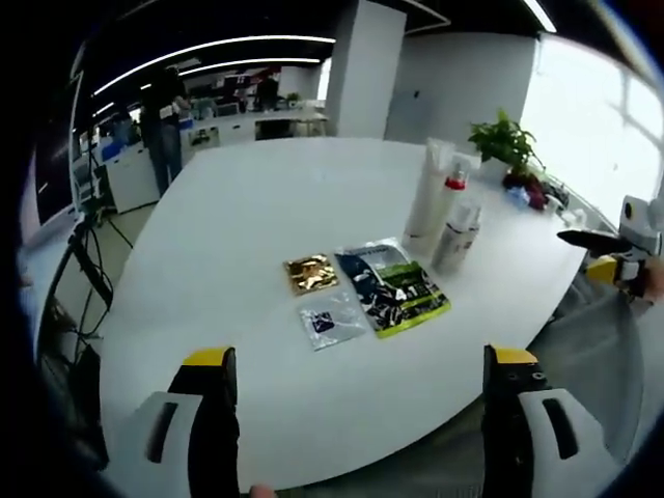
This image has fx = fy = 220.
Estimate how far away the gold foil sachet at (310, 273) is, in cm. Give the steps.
Physical size ≈ 6.2 cm
Edges: (289, 279), (332, 267)
Apparent size = √((332 − 289)² + (279 − 267)²) = 45 px
Distance = focal length × physical size / apparent size = 220 × 6.2 / 45 = 30.3 cm
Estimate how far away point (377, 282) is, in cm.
29.2
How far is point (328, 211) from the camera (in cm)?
42.8
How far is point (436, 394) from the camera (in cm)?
18.3
